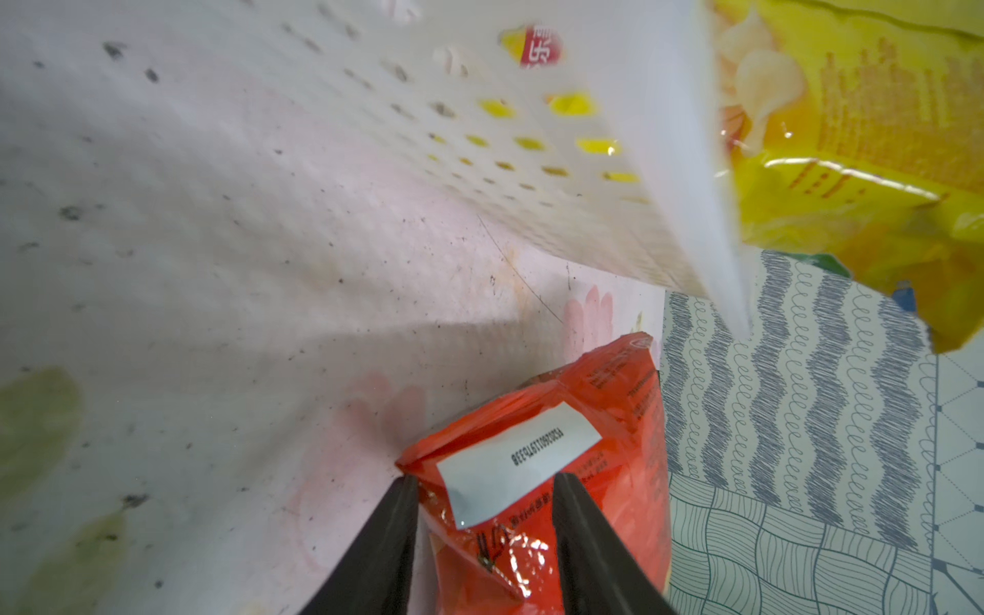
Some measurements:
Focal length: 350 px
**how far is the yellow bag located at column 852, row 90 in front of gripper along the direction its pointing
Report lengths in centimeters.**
6.0 cm

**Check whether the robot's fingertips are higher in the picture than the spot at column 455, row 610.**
yes

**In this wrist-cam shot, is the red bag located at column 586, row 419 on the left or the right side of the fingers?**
right

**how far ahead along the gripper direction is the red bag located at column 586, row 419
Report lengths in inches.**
1.6 in

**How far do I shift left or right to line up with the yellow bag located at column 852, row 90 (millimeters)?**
114 mm right

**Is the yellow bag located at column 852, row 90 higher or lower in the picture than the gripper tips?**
higher

